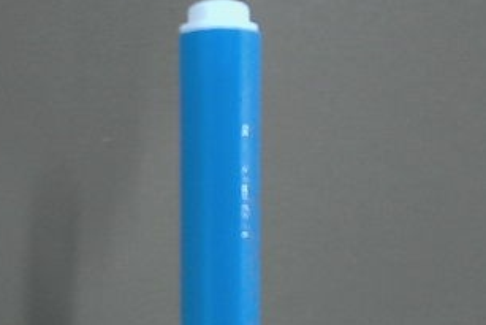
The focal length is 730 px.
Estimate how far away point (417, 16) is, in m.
0.267
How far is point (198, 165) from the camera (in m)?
0.143
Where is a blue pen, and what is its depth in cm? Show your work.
Position in the image: (219, 35)
Edge pixels: (182, 259), (258, 259)
Size in the image = 258 - 182 = 76 px
True size ~ 1.5 cm
Distance = focal length * true size / size in the image = 730 * 1.5 / 76 = 14.4 cm
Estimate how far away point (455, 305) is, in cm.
27.0
